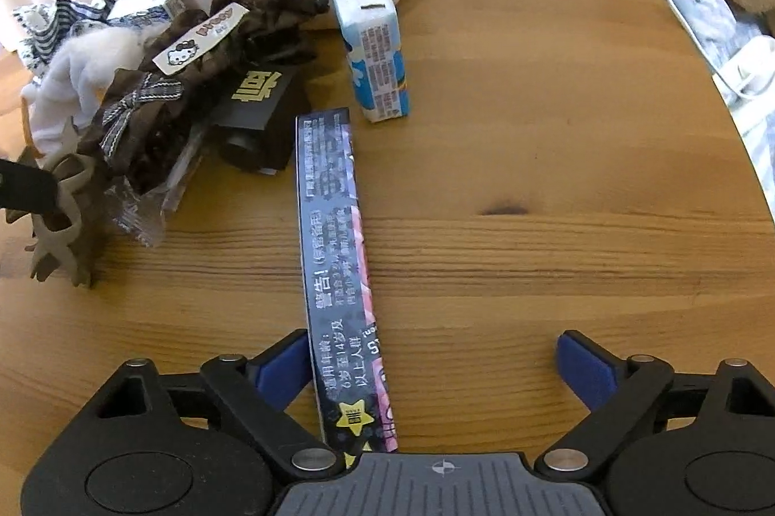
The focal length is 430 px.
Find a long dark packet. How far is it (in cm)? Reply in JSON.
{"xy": [343, 247], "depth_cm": 15.2}
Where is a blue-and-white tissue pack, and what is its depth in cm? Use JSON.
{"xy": [372, 47], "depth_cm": 16.7}
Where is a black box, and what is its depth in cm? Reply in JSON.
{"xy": [257, 116], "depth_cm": 16.1}
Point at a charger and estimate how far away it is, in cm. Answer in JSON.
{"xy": [749, 64], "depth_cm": 28.5}
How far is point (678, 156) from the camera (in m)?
0.214
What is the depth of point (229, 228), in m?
0.182
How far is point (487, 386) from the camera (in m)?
0.164
